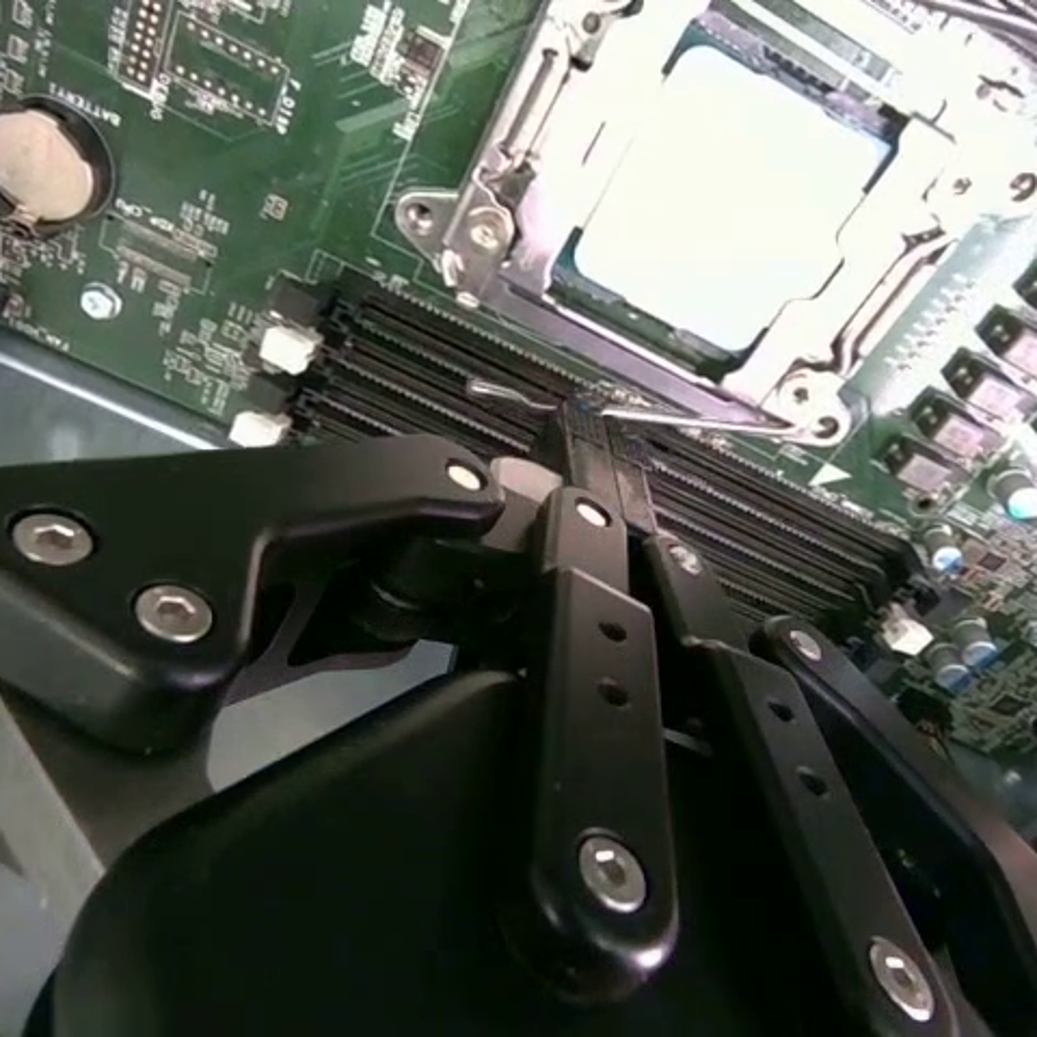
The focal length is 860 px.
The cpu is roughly 0.041 meters across.
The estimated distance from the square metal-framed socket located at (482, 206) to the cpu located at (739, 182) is 0.045 meters.
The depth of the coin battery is 0.154 meters.
